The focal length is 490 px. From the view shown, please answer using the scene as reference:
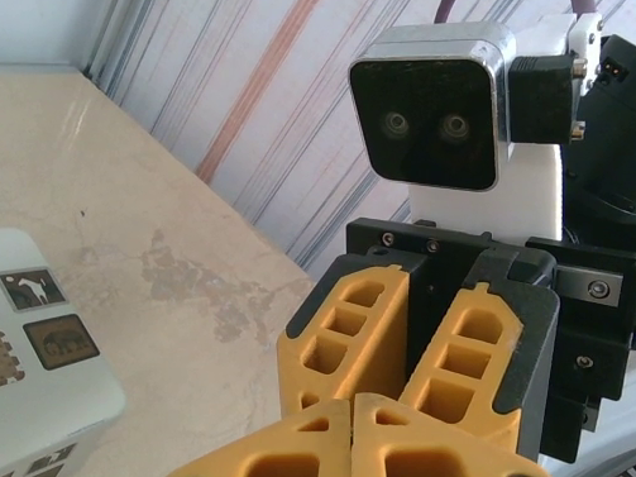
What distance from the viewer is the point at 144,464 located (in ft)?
1.336

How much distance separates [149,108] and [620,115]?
79.7cm

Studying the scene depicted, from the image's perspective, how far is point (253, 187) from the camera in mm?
817

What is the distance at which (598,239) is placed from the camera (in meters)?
0.206

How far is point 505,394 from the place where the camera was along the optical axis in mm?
104

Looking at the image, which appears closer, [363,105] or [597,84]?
[363,105]

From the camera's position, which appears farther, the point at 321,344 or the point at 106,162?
the point at 106,162

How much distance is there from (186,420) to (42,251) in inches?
8.82

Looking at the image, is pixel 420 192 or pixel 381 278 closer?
pixel 381 278

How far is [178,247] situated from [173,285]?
2.66 inches

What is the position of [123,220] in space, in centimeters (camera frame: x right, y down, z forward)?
(-23.4, -2.1, 60.5)

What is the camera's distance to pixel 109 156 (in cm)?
67.9

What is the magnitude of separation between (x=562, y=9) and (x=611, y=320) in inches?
22.29

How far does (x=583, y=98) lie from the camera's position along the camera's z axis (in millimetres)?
186

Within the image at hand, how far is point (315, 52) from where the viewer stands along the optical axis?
0.716 metres

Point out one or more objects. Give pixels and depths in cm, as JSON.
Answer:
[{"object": "picture board", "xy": [9, 356], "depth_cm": 32.3}]

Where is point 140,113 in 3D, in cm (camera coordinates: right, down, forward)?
(-30.1, -21.4, 85.5)

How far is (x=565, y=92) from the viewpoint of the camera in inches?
4.72
